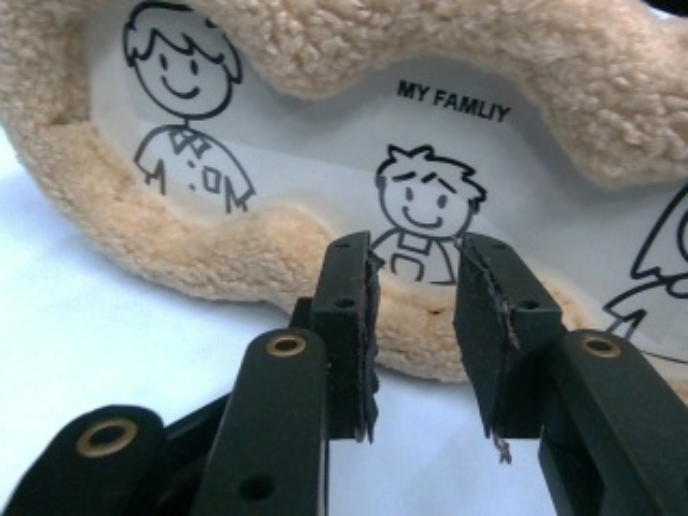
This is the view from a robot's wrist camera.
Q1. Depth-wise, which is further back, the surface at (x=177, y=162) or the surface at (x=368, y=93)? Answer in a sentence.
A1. Between the surface at (x=177, y=162) and the surface at (x=368, y=93), the object deeper in the scene is the surface at (x=177, y=162).

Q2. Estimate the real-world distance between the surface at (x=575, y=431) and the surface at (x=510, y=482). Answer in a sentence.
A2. As the crow flies, the surface at (x=575, y=431) to the surface at (x=510, y=482) is 9.2 centimeters.

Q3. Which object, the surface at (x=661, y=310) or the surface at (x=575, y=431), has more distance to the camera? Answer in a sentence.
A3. Between the surface at (x=575, y=431) and the surface at (x=661, y=310), the one that lies farther from the camera is the surface at (x=661, y=310).

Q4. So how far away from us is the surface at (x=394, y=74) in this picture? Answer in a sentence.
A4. The scene depth at the surface at (x=394, y=74) is 12.8 centimeters.

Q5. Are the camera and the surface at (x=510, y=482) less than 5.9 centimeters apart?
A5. No

